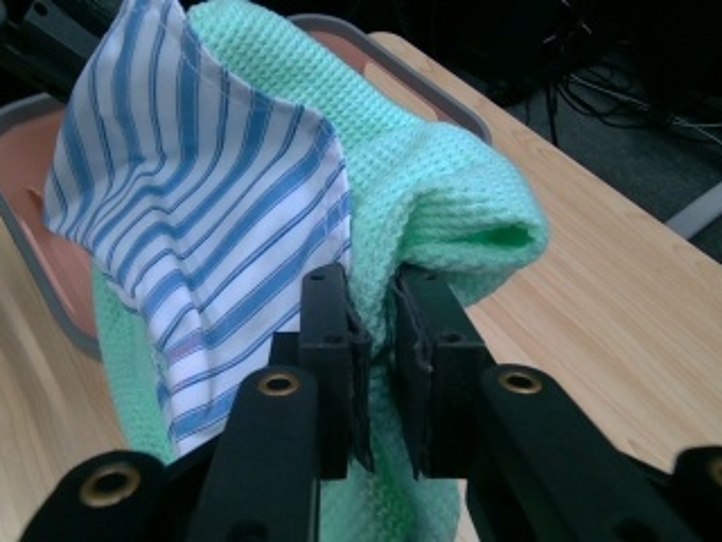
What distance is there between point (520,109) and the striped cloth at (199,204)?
My estimate is 170.6cm.

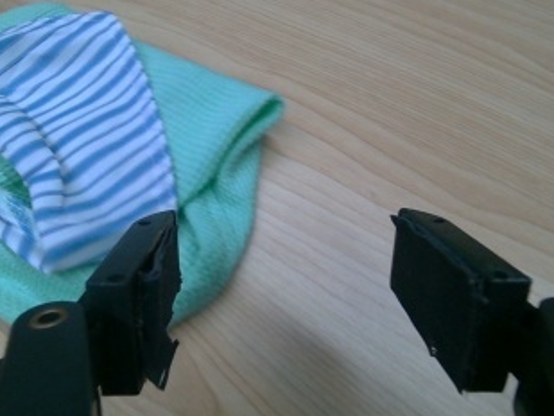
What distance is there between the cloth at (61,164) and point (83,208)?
My estimate is 2.3cm.

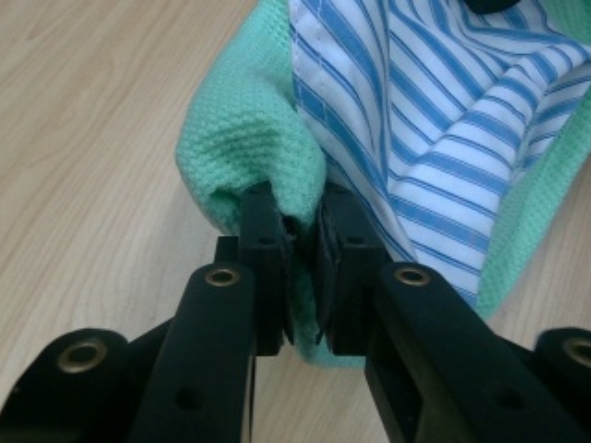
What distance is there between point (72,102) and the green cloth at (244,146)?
My estimate is 17.2cm.

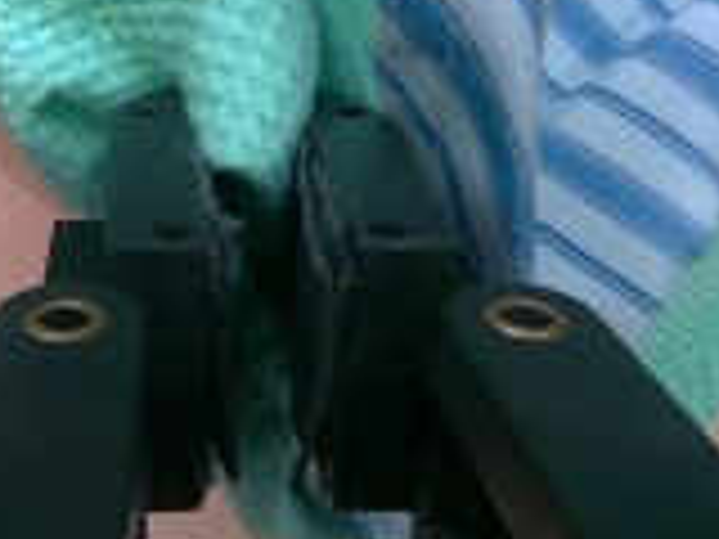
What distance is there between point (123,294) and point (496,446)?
My estimate is 3.2cm.

